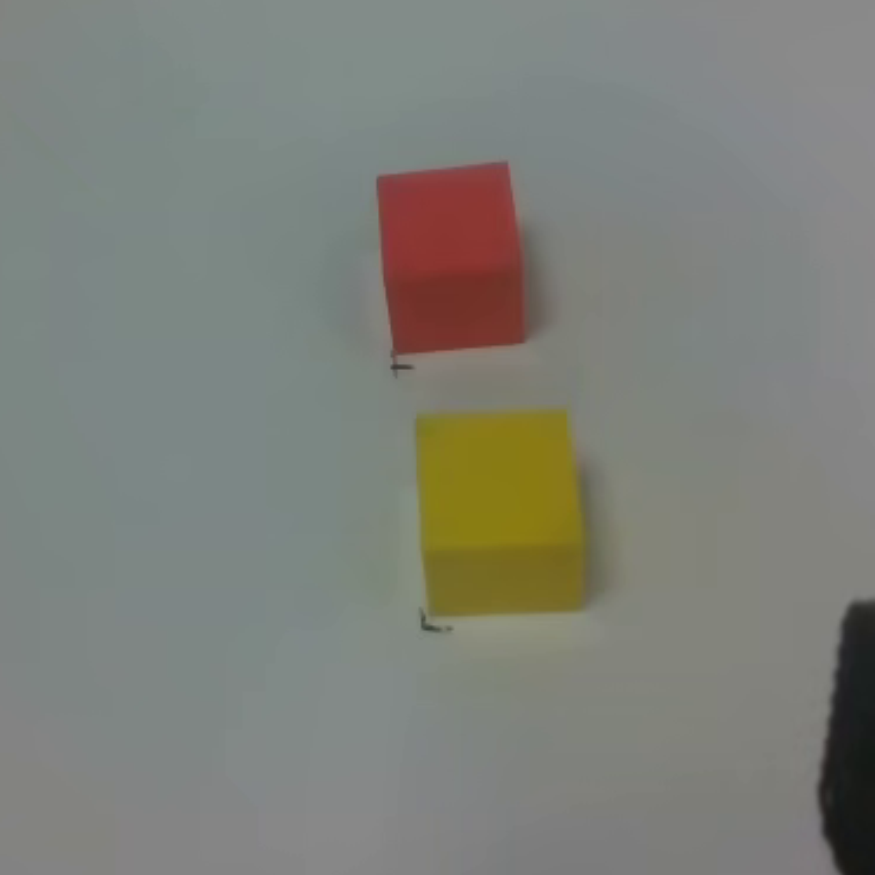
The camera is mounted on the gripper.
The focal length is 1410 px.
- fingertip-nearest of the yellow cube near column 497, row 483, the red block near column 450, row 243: The yellow cube
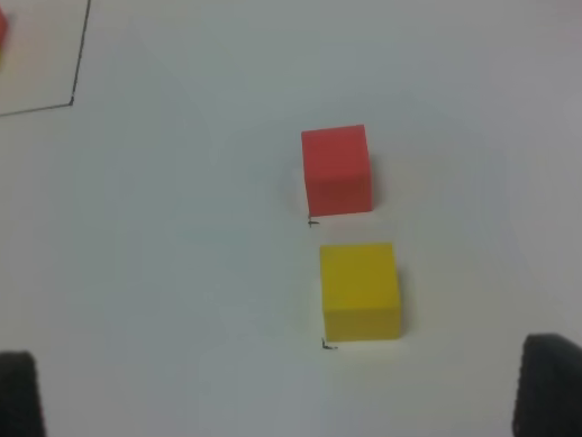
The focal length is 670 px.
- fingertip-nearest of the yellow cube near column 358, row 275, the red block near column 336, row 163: The yellow cube
